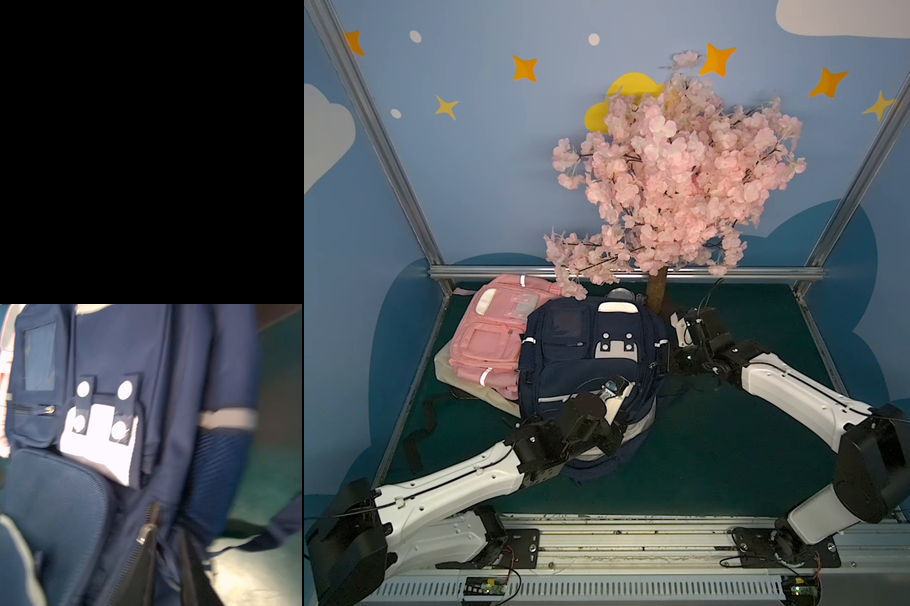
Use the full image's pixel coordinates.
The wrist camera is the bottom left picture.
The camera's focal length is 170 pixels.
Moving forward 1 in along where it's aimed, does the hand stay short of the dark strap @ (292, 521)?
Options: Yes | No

Yes

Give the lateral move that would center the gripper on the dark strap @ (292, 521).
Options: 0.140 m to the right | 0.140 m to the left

0.140 m to the right

